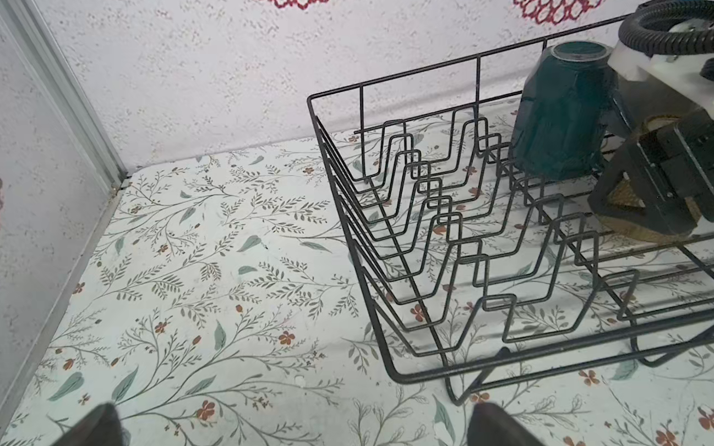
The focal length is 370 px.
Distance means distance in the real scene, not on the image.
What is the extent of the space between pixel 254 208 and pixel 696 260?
43.7cm

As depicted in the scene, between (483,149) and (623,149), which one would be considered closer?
(623,149)

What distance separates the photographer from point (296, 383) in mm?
313

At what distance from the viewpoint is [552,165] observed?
16.12 inches

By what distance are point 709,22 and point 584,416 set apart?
0.261m

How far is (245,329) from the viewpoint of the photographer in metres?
0.350

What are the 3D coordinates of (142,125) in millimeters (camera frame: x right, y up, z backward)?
(-343, 147, -545)

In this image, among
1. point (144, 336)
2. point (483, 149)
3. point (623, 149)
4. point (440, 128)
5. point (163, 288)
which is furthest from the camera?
point (440, 128)

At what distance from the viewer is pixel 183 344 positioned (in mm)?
343

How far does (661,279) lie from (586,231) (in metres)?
0.066

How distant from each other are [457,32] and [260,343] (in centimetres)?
47.1

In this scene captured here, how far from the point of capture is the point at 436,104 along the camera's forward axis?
590 mm

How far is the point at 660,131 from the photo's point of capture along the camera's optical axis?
0.903ft

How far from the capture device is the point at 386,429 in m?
0.287

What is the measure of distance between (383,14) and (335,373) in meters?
0.435

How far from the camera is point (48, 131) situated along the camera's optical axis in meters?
0.452

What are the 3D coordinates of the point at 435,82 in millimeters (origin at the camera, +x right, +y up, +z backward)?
(114, 202, -578)

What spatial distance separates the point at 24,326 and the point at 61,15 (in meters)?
0.377

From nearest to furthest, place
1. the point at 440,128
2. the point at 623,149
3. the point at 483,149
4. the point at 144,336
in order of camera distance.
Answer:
the point at 623,149 < the point at 144,336 < the point at 483,149 < the point at 440,128

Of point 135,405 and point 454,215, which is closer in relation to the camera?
point 135,405

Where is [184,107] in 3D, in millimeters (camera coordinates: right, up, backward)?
(-269, 169, -539)

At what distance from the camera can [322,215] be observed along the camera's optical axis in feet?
1.468

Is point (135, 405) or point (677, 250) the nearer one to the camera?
point (135, 405)
